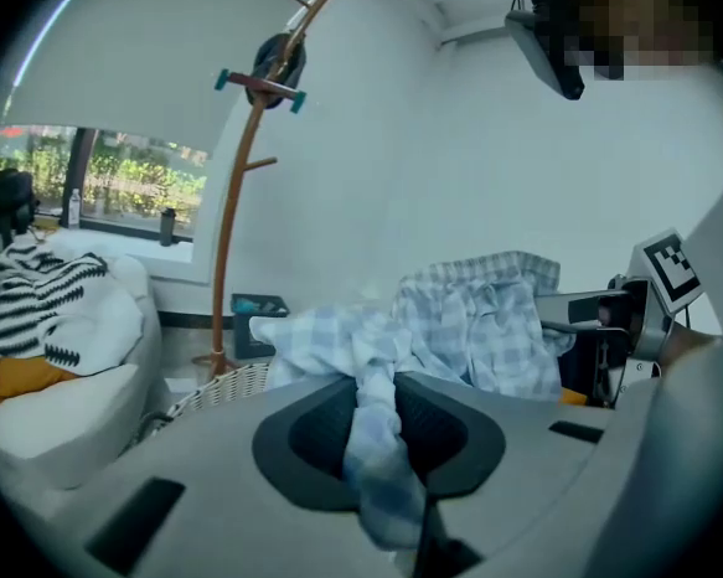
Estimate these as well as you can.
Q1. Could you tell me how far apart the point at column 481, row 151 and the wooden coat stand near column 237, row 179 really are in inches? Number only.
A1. 42.7

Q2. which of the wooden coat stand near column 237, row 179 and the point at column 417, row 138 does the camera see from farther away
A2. point at column 417, row 138

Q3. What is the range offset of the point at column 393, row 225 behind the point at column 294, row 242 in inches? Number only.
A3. 6.2

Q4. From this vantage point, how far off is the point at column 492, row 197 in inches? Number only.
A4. 27.6

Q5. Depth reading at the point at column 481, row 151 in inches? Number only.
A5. 28.3

